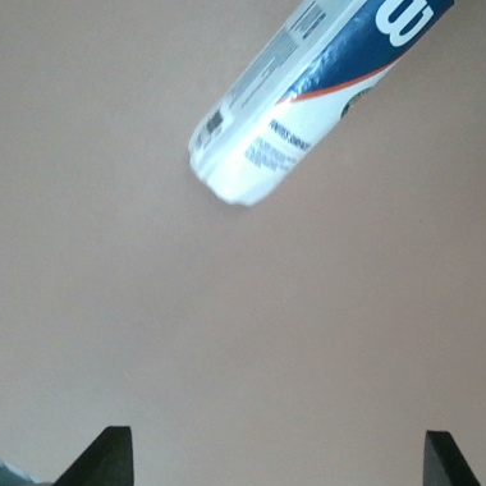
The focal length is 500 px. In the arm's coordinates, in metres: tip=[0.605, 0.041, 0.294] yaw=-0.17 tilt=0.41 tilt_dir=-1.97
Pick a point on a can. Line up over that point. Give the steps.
Can: at (371, 7)
Going straight down, the gripper lands at: (331, 180)
Offset right in the image ≈ 0.028 m
Offset up in the image ≈ 0.134 m
Image right, in the arm's axes = (cos(yaw), sin(yaw)) = (cos(-0.17), sin(-0.17)) = (0.986, -0.169)
Image up, in the arm's axes = (-sin(yaw), cos(yaw)) = (0.169, 0.986)
Move = offset right * image right + offset up * image up = 0.028 * (0.986, -0.169) + 0.134 * (0.169, 0.986) = (0.050, 0.127) m
Target = tip + move = (0.605, 0.041) + (0.050, 0.127) = (0.655, 0.168) m
Distance to move = sqrt(0.050^2 + 0.127^2) = 0.136 m
Lined up already (within 0.02 m)? 0.136 >= 0.02, so no
